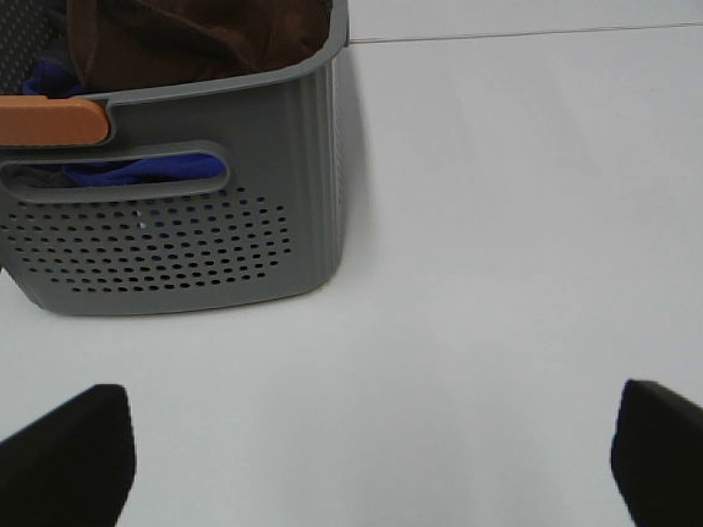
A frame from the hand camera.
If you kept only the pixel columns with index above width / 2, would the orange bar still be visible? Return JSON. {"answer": "no"}
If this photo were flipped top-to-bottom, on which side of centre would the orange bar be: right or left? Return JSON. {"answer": "left"}
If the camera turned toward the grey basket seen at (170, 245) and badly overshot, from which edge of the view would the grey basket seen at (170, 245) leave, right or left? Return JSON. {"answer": "right"}
